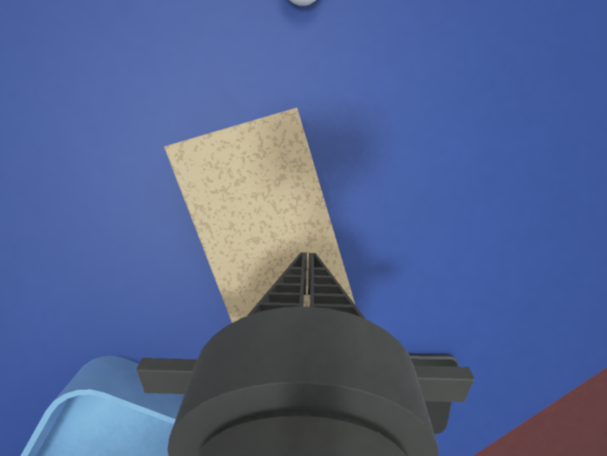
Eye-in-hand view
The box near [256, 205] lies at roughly 190 millimeters from the camera.
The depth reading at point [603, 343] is 333 millimeters.
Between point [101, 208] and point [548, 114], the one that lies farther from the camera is point [548, 114].
